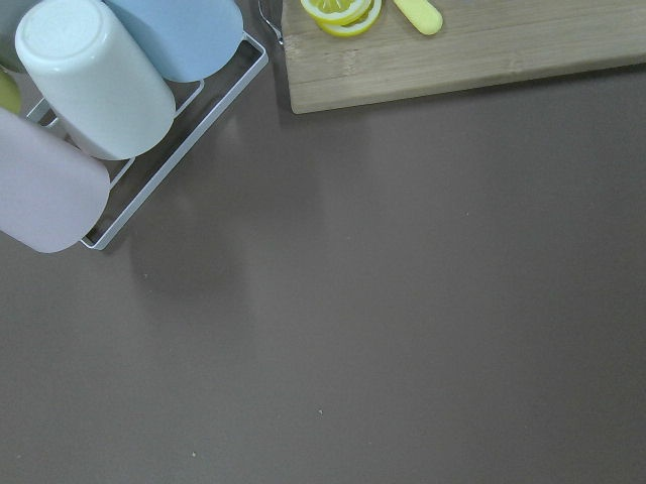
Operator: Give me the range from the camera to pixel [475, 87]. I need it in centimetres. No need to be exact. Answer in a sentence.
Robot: It's about 39cm away.
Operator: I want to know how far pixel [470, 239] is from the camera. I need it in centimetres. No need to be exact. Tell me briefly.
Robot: Around 38cm.
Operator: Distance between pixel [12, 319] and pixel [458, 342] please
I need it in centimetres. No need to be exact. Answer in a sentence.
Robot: That's roughly 38cm.
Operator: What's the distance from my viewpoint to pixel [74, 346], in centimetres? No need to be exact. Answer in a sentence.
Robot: It's about 40cm away.
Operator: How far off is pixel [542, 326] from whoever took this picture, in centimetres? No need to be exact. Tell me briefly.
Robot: Looks like 37cm.
